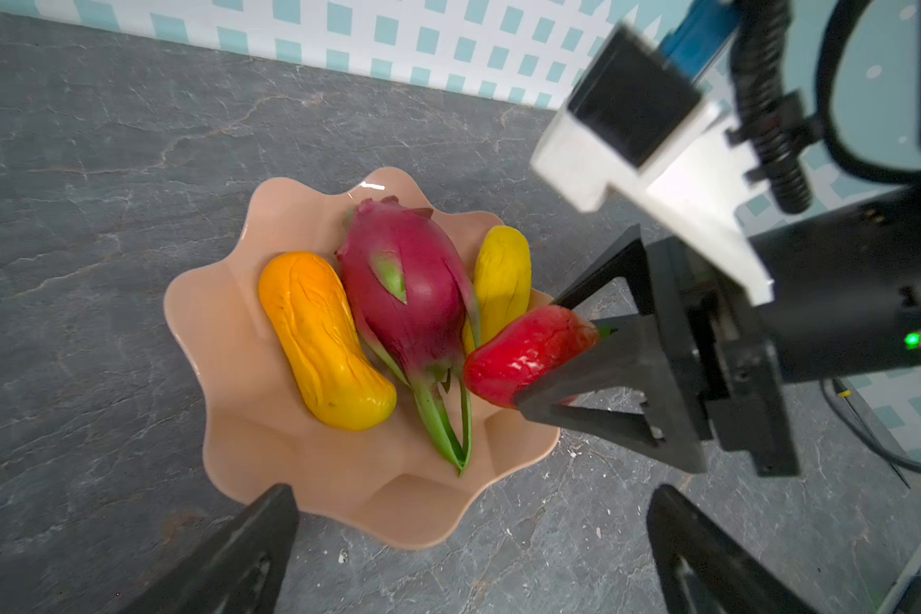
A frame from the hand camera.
To keep a tool well away from the orange-yellow oblong mango at (319,340), on which side of the yellow bumpy oblong fruit at (503,268) should it wait, left or right in the image? right
Does nudging the orange-yellow oblong mango at (319,340) toward the left edge of the picture mean closing in on the yellow bumpy oblong fruit at (503,268) sideways? no
Which way, right or left, is the correct direction to pan the camera to centre the glossy peach-pink scalloped fruit bowl at (241,415)? left
